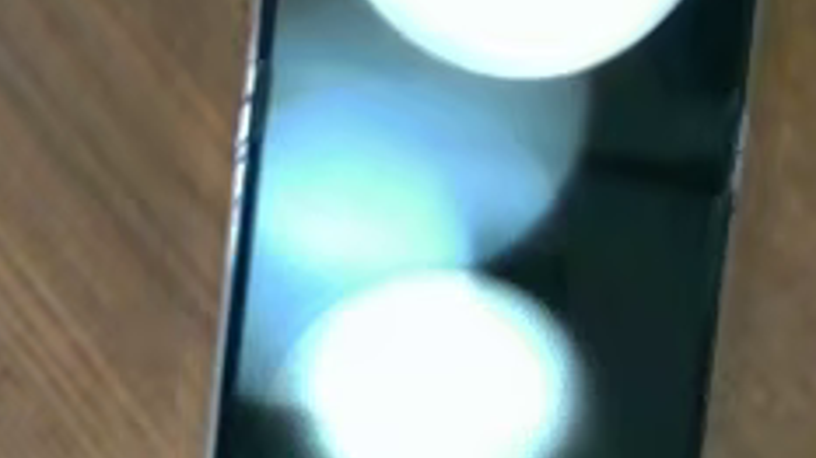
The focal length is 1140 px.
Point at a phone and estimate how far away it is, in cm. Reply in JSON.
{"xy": [495, 103], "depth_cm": 16.3}
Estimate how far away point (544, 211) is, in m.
0.16
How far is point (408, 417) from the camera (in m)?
0.16
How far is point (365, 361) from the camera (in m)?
0.16
